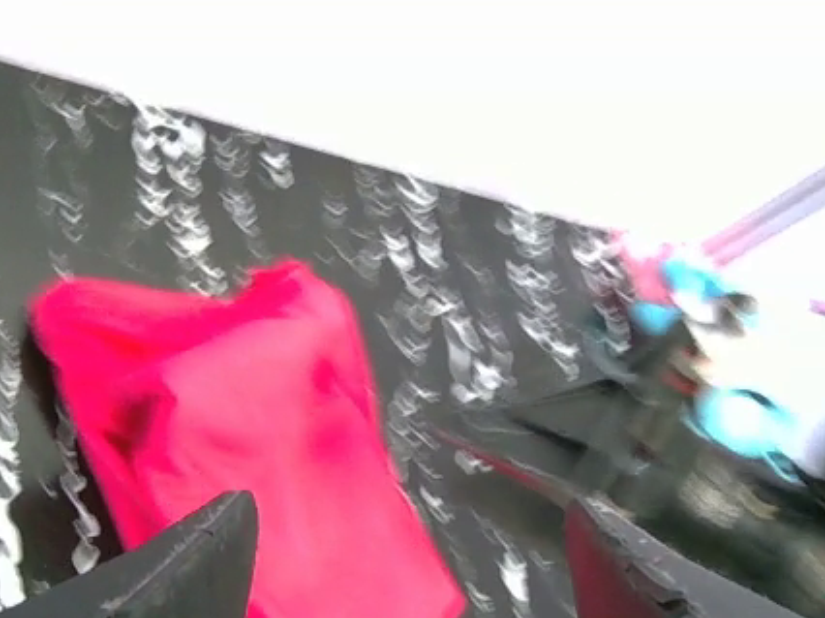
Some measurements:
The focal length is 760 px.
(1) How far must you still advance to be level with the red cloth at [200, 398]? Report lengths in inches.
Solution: 5.8 in
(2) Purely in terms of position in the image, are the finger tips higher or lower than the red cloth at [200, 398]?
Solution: lower
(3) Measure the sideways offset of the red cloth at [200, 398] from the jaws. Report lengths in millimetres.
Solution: 100 mm left
